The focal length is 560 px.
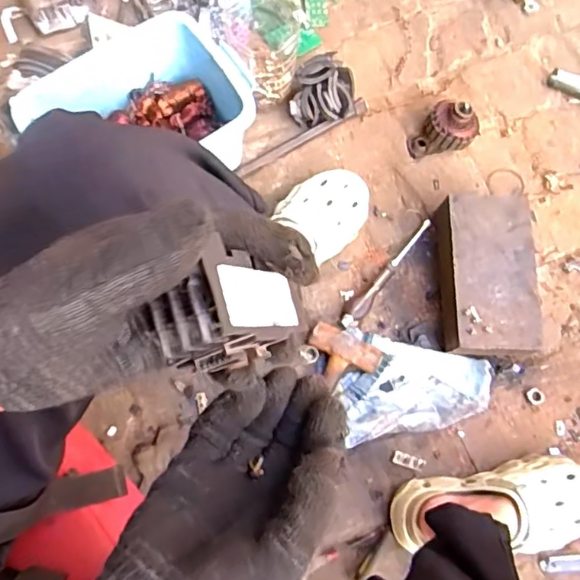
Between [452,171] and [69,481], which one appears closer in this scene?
[69,481]

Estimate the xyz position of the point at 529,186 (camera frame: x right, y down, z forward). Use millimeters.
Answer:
(365, -158, 846)

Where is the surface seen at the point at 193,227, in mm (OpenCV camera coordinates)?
(-34, -22, 196)

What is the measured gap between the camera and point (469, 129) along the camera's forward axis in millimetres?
811

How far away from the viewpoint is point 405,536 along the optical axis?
680mm

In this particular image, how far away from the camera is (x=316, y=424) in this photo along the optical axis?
0.275m

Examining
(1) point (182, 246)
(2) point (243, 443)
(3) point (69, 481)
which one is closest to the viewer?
(1) point (182, 246)

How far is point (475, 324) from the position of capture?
731mm

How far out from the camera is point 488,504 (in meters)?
0.651

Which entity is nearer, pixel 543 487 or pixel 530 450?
pixel 543 487

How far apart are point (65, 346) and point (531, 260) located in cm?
69.2

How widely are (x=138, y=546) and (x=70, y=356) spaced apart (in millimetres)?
95

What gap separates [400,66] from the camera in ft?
2.923

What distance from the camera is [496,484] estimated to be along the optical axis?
2.188ft

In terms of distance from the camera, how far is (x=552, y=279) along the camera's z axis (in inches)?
32.28

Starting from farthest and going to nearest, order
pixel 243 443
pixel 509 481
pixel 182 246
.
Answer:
1. pixel 509 481
2. pixel 243 443
3. pixel 182 246

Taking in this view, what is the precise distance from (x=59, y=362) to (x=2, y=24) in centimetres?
91.3

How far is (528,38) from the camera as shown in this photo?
900 millimetres

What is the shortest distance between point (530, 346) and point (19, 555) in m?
0.624

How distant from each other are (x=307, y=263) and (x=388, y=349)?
0.572 metres

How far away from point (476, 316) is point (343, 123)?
0.363 metres

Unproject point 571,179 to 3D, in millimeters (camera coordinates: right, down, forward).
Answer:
(426, -167, 839)

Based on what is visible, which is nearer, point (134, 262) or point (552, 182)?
point (134, 262)
